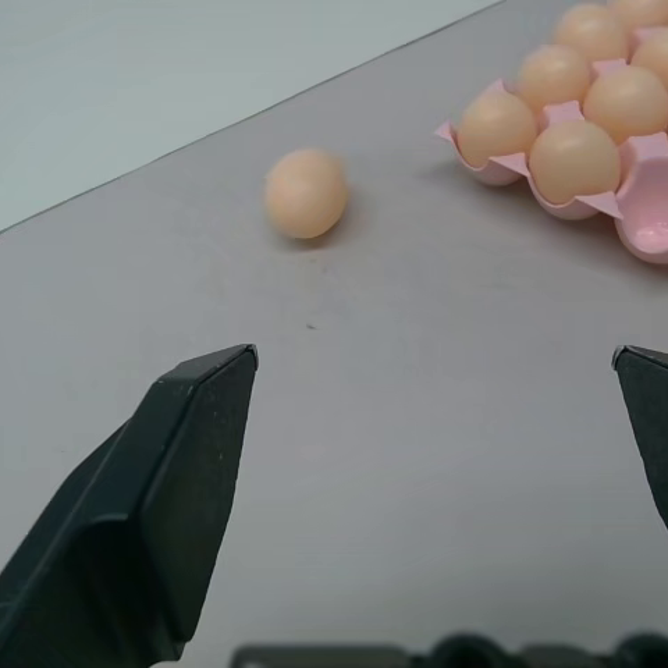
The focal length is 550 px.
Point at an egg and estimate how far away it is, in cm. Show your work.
Pixel: (305, 198)
Opposite edges: (306, 149), (306, 238)
Apparent size = 238 - 149 = 89 px
Real size ~ 4.2 cm
Depth = focal length * real size / apparent size = 550 * 4.2 / 89 = 26.0 cm
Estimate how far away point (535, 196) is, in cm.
27.1
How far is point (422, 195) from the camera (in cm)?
27.5
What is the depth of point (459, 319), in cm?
22.5
